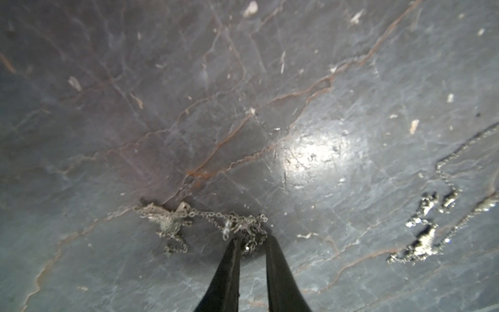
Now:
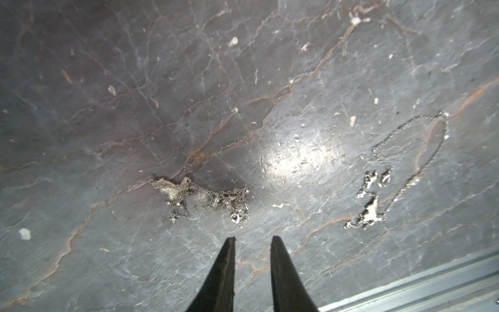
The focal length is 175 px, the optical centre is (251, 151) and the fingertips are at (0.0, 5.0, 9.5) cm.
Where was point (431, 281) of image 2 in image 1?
out of view
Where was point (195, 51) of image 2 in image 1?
[193, 24]
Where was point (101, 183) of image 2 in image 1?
[70, 210]
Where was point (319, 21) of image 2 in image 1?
out of view
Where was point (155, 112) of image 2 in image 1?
[139, 115]
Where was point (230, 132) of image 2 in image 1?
[244, 142]
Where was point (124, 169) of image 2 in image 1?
[99, 191]
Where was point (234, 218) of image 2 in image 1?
[247, 251]
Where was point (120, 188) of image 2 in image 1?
[97, 215]
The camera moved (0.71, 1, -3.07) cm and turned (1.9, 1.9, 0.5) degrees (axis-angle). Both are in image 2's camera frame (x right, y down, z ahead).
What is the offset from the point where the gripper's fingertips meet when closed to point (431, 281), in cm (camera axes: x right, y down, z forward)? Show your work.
Same point in image 1: out of view, so can't triangulate
Estimated depth ≈ 17.7 cm
Right of the camera ≈ 18.2 cm
Down from the camera ≈ 12.4 cm
Offset = (right, down, depth) - fingertips = (18.2, 12.4, 17.7) - (0.0, 5.0, 9.5) = (18.2, 7.4, 8.2) cm
Between the fingers? no
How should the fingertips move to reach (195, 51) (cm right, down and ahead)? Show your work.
Same point in image 1: (193, 24)
Lens distortion: small
Without the rotation = (193, 24) rotated by (-1.9, -1.9, -0.5) degrees = (187, 32)
Parallax in y = 32 - 51 = -19 px
Pixels from centre = 32 - 151 = -119 px
Depth = (focal length × move down - pixels from centre × move ahead) / parallax = (175 × 1 - (-119) × (-3.07)) / (-19) = (175 - 365.33) / (-19) = -190.33 / (-19) = 10.0 cm
Right of the camera ≈ -3.2 cm
Down from the camera ≈ -5.4 cm
Offset = (right, down, depth) - fingertips = (-3.2, -5.4, 10.0) - (0.0, 5.0, 9.5) = (-3.2, -10.4, 0.5) cm
Between the fingers? no
